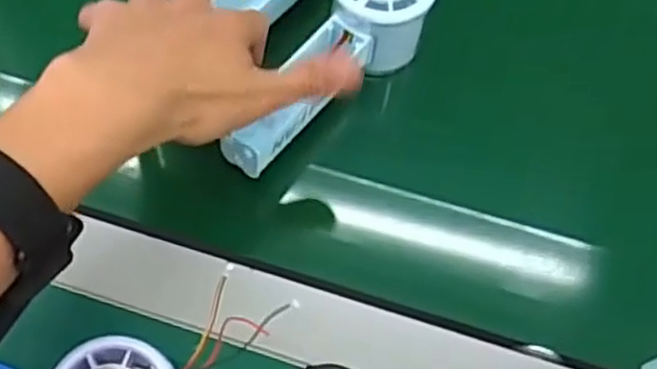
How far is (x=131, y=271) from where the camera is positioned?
397mm

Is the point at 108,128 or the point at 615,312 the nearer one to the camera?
the point at 108,128

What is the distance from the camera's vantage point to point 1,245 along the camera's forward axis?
0.265 metres

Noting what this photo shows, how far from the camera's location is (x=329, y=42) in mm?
438

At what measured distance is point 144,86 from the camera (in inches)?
12.14

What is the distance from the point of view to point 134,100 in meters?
0.302

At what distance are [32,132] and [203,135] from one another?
0.261 feet

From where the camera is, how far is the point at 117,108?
296 millimetres

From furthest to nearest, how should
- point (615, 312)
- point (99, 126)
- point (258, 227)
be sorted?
1. point (615, 312)
2. point (258, 227)
3. point (99, 126)

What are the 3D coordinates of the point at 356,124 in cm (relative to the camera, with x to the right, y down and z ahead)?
(1.7, -3.9, 50.4)

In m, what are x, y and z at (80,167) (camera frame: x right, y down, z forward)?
(-0.094, -0.006, 0.284)

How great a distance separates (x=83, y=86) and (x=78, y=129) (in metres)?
0.023

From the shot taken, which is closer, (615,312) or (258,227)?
(258,227)

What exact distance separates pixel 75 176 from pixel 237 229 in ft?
0.638

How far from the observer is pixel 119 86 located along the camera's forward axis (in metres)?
0.303

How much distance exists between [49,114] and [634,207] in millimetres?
1152

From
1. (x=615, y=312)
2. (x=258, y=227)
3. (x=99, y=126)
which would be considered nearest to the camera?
(x=99, y=126)

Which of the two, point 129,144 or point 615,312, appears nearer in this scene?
point 129,144

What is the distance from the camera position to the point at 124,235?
0.395m

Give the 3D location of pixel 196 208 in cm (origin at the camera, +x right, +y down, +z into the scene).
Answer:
(-8.3, 1.5, 47.5)

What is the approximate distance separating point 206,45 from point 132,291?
0.456ft

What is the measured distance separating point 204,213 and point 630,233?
3.243 feet

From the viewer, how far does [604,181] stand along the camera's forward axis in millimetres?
1304
